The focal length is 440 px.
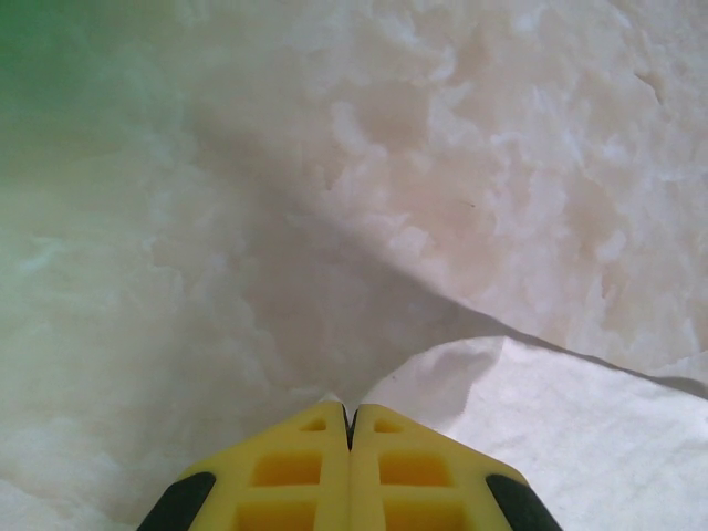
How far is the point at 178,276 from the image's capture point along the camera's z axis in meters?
0.178

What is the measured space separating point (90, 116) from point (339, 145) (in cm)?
10.1

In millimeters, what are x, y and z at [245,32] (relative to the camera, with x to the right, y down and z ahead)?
(-44, -101, 185)

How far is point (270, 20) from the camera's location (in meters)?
0.188

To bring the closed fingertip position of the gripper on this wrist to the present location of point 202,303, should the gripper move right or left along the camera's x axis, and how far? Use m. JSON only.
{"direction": "left", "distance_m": 0.061}

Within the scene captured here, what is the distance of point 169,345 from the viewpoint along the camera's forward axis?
0.580ft

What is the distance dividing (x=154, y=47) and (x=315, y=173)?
82 mm

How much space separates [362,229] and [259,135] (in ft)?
0.203

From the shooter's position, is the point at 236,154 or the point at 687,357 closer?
the point at 236,154

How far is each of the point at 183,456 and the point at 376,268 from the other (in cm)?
11.6

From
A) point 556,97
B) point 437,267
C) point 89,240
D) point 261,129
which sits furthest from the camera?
point 556,97

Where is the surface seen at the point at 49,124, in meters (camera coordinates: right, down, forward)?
(-0.112, -0.054, 0.162)

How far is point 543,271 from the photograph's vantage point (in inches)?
9.41

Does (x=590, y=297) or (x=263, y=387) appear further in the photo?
(x=590, y=297)

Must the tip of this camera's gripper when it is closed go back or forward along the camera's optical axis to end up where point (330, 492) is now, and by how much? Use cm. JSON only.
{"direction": "back", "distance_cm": 3.3}

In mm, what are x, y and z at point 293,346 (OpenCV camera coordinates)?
(-24, 35, 194)

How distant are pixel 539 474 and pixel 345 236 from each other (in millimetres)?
173

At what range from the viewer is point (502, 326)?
231 millimetres

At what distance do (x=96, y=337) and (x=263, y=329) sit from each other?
65mm

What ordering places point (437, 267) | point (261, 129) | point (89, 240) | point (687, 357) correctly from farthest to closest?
point (687, 357) → point (437, 267) → point (261, 129) → point (89, 240)

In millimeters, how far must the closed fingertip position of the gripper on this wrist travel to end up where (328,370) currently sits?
107

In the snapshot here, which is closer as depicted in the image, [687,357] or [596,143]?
[596,143]

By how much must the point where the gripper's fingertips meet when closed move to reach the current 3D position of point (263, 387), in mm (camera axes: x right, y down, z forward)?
(-37, 17, 96)

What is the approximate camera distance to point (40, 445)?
0.162 meters

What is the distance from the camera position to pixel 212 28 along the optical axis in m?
0.180

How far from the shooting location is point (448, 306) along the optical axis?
22.0 cm

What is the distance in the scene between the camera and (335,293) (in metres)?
0.200
